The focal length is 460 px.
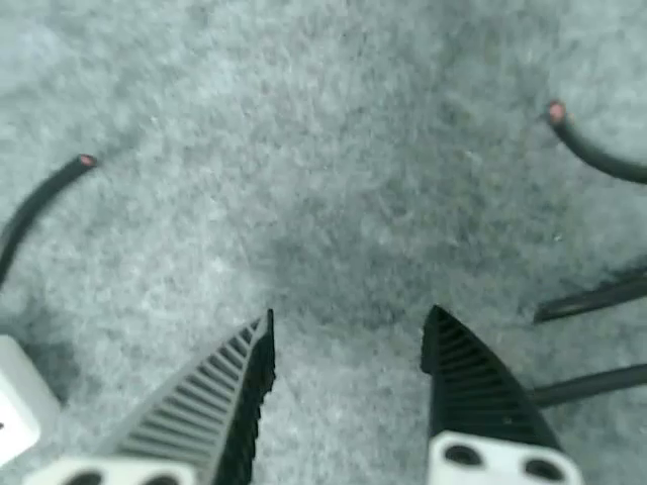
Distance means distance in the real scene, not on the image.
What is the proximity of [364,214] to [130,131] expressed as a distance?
67 millimetres

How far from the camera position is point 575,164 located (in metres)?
0.120

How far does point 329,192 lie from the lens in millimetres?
123

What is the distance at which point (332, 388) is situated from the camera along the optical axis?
12.8 centimetres

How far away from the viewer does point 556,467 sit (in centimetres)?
7.0

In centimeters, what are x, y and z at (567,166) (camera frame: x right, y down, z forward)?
(6.5, -2.1, 12.0)

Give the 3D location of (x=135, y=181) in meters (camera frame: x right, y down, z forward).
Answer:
(-0.050, -0.017, 0.124)

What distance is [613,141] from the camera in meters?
0.119

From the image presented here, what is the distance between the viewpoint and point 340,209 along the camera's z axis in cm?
12.3

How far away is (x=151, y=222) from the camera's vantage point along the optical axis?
0.125 m

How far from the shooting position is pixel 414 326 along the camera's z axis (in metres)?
0.125

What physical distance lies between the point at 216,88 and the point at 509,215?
85mm

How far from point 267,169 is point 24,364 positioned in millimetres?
80

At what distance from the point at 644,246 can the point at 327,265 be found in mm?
85

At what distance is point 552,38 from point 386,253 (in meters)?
0.069

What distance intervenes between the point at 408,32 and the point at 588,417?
0.380ft

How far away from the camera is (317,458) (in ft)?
0.427

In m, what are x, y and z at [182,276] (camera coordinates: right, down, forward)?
(-0.038, 0.009, 0.126)
